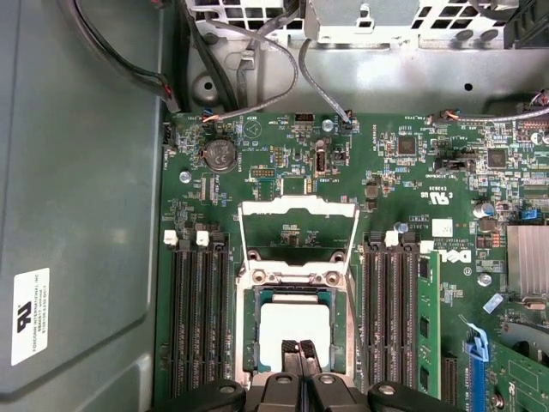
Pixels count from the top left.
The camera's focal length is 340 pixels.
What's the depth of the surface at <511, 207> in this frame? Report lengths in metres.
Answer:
0.217 metres
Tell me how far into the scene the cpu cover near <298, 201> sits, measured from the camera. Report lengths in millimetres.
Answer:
169 millimetres
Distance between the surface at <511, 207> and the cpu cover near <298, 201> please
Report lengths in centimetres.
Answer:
15.0 centimetres
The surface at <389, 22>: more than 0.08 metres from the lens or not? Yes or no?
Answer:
yes
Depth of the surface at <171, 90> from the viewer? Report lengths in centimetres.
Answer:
21.3 centimetres
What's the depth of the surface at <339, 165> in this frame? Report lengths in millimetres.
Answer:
224 millimetres
